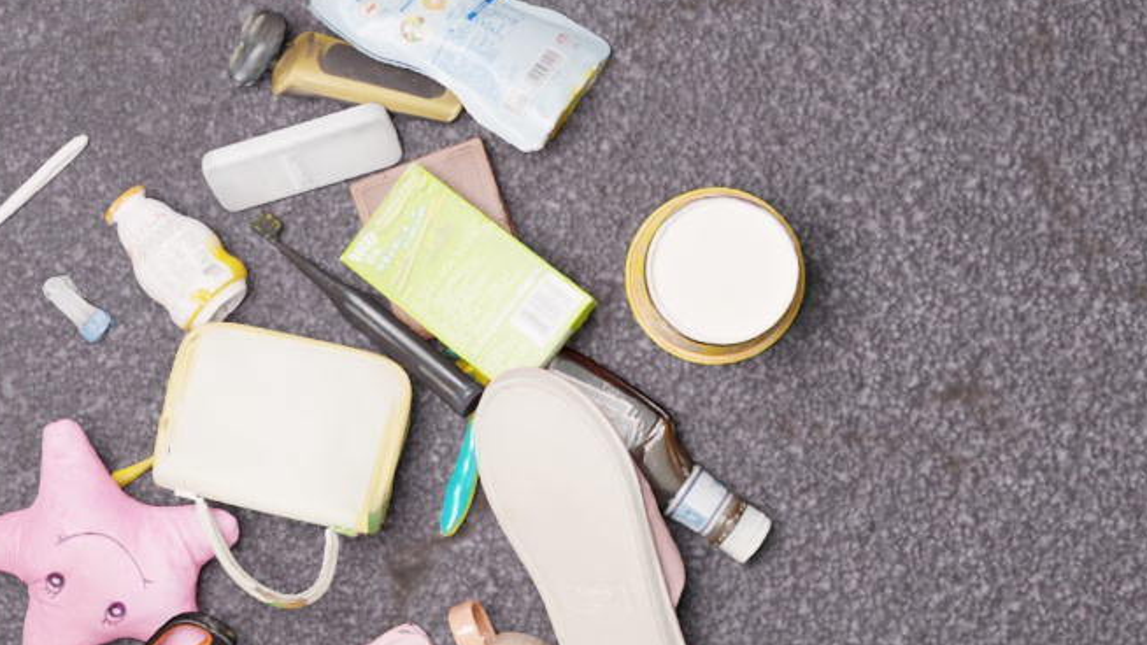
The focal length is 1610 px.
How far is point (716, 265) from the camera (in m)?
0.98
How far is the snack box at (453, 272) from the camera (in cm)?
107.7
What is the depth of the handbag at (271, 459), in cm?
109.7
